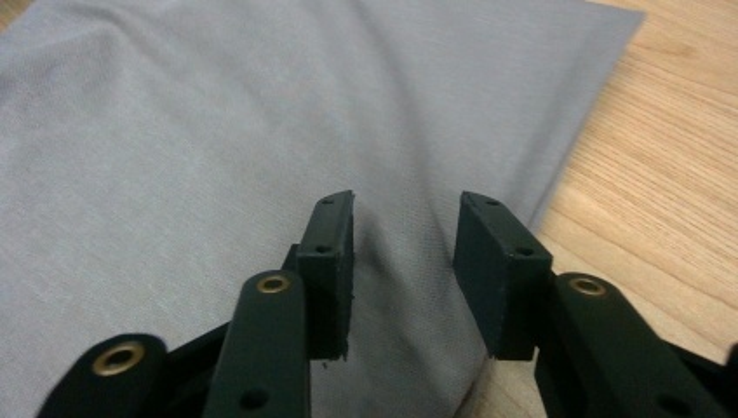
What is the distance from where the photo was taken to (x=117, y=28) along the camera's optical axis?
179 millimetres

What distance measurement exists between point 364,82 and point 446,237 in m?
0.07

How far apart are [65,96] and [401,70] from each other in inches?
5.48

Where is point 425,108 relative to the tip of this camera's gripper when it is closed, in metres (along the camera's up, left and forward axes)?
(0.042, -0.011, 0.015)

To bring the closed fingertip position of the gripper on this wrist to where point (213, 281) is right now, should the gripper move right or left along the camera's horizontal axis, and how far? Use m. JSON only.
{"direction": "left", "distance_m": 0.051}

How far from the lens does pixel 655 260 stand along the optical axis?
111 mm

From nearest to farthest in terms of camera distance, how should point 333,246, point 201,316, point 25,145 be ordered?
1. point 333,246
2. point 201,316
3. point 25,145

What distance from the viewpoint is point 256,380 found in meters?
0.05

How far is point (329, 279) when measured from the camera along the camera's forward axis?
0.237 feet

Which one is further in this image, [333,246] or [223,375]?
[333,246]

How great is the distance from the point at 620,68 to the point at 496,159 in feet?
0.28

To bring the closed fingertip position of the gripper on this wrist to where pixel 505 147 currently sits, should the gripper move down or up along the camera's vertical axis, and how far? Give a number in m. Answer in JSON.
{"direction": "up", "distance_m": 0.027}

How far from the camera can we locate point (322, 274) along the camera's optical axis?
0.236 ft

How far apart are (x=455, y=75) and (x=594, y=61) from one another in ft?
0.18

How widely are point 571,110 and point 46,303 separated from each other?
0.17 meters

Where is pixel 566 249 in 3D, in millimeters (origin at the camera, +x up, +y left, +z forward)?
(-12, -61, 115)

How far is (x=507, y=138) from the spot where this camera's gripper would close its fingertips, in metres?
0.04

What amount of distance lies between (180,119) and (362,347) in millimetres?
108

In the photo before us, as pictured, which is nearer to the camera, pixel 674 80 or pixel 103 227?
pixel 103 227

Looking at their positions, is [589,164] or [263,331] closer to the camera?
[263,331]

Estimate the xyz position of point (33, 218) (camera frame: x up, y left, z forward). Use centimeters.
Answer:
(-0.3, 11.0, 12.4)

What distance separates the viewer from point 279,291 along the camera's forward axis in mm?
68

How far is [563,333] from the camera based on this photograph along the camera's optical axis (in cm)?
6.1

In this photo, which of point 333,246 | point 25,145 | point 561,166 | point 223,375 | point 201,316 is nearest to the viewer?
point 223,375

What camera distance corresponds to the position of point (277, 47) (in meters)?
0.15

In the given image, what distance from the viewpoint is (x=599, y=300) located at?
0.207ft

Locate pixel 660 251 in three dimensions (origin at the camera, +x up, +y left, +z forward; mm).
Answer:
(-12, -88, 113)
